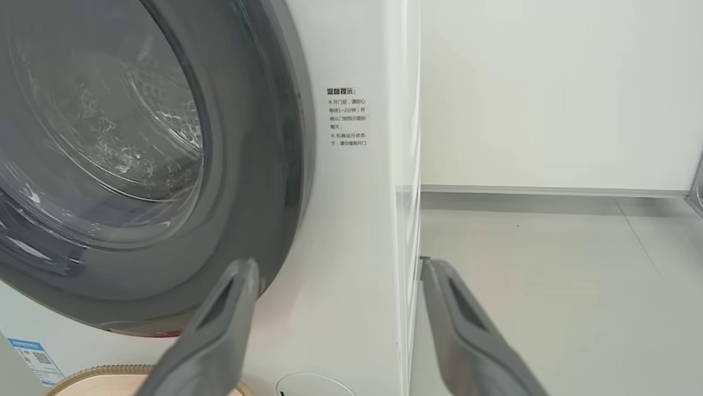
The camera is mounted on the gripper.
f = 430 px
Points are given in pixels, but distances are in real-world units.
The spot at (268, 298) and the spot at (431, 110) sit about 63 centimetres from each other.
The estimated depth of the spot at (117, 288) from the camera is 41 centimetres.
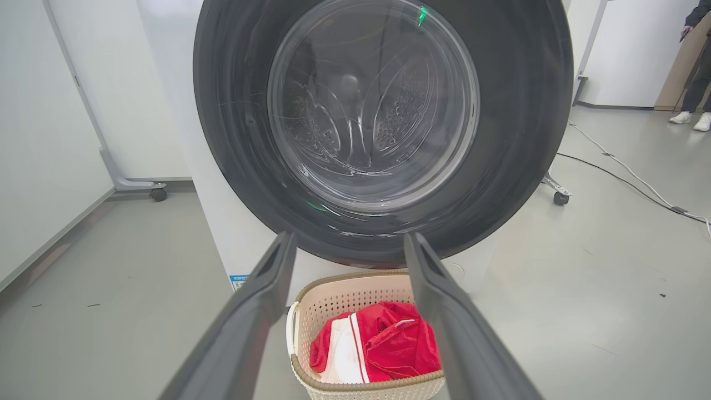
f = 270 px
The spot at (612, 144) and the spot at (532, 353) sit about 197 centimetres from each other.
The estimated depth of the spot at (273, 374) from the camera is 51 centimetres.
